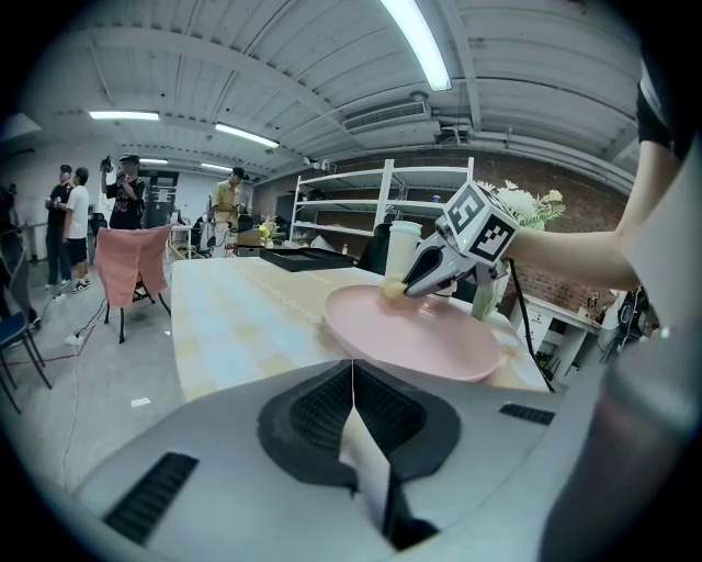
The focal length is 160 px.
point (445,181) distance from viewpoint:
171.6 cm
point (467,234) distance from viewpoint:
17.0 cm
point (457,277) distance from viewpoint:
22.9 cm
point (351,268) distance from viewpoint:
68.6 cm
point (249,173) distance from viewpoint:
444.7 cm
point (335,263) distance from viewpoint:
61.3 cm
